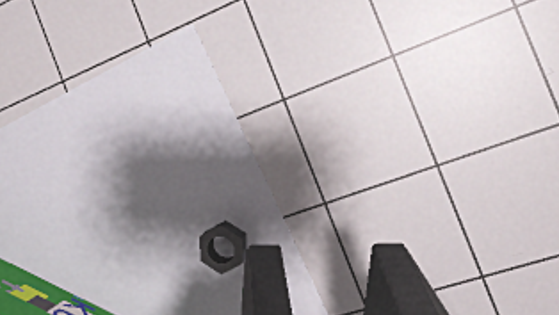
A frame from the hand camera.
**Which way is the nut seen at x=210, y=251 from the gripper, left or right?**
left

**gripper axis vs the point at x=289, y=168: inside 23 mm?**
Yes.

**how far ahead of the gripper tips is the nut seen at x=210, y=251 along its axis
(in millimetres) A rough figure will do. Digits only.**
66

